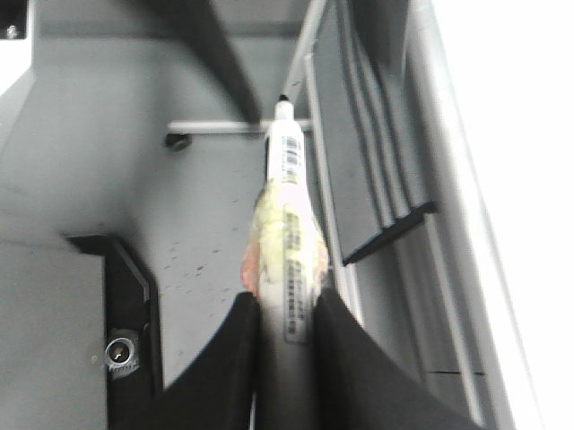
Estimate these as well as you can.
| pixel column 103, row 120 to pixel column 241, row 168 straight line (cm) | 38 |
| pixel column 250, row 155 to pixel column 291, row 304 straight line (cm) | 113 |
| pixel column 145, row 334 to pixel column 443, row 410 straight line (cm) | 94 |
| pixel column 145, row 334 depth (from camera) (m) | 0.92 |
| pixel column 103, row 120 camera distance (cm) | 117 |
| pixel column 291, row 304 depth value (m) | 0.10 |
